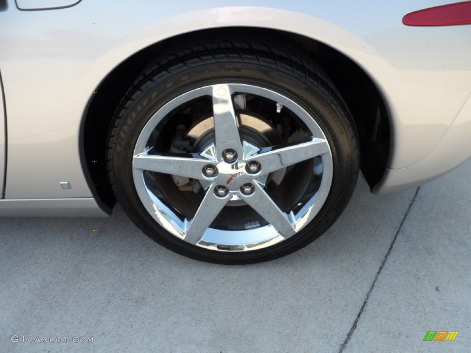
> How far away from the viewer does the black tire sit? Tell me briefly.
Maybe 143 cm.
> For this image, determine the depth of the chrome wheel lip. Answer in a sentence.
Its depth is about 155 cm.
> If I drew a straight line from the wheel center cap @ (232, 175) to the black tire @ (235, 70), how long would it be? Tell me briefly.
Close to 28 cm.
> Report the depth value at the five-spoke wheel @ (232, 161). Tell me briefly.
About 154 cm from the camera.
